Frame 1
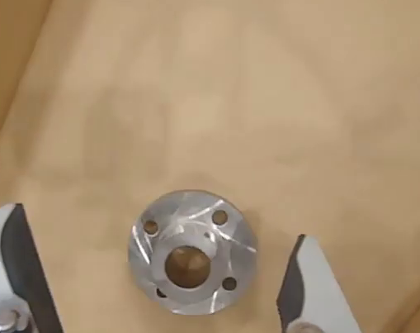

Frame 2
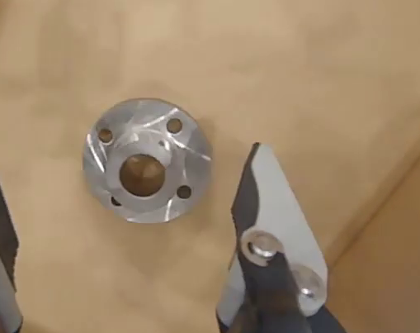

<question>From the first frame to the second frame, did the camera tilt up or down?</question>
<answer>down</answer>
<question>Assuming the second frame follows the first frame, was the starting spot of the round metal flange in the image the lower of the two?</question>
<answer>yes</answer>
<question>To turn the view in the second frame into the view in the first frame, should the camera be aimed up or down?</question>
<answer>up</answer>
